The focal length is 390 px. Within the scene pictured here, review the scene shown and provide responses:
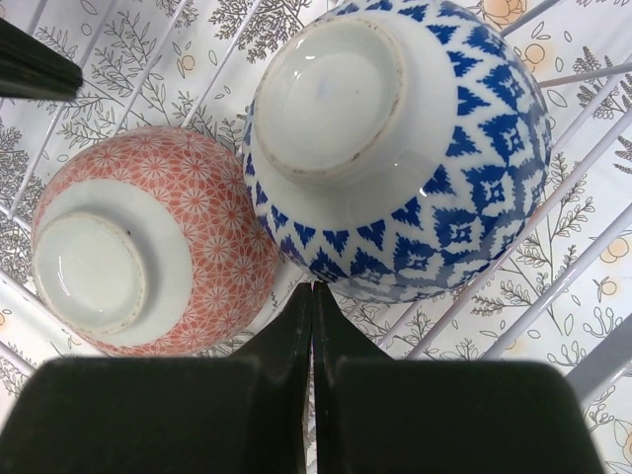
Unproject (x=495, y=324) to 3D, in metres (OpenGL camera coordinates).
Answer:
(0.093, -0.043, -0.201)

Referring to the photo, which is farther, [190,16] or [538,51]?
[190,16]

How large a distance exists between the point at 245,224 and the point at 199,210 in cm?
2.0

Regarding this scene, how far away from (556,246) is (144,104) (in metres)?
0.228

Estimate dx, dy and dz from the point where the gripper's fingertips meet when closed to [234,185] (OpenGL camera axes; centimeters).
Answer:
(-3.4, 4.3, -1.8)

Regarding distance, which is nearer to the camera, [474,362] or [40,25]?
[474,362]

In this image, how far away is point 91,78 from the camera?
0.705 feet

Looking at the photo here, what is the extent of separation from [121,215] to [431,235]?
0.358ft

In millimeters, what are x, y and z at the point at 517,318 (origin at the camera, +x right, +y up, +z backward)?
(104, -40, -199)

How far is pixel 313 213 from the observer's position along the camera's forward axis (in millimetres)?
118

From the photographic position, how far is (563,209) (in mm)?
187

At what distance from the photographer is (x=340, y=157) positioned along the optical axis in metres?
0.104

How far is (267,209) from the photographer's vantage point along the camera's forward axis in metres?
0.132

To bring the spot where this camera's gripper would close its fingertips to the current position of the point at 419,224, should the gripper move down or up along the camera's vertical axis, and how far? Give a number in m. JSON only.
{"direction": "up", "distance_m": 0.024}

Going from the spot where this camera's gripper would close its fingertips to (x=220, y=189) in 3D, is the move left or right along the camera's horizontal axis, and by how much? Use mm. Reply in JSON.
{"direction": "left", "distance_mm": 38}

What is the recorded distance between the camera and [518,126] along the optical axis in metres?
0.105

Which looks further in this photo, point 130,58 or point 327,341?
point 130,58

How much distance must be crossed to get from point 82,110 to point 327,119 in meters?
0.182

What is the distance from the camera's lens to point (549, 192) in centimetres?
18.6

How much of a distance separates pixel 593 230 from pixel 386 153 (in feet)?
0.475

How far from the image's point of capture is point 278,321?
0.339 ft

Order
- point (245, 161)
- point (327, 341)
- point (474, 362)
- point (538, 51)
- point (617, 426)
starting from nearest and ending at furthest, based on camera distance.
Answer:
point (474, 362) < point (327, 341) < point (245, 161) < point (538, 51) < point (617, 426)

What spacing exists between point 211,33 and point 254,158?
0.110m

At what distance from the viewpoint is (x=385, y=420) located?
3.1 cm

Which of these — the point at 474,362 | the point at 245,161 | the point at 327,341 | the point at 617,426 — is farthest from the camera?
the point at 617,426

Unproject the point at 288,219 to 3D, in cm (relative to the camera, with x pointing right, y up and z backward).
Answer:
(-0.9, 0.7, -12.5)

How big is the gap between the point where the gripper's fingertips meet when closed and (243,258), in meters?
0.035
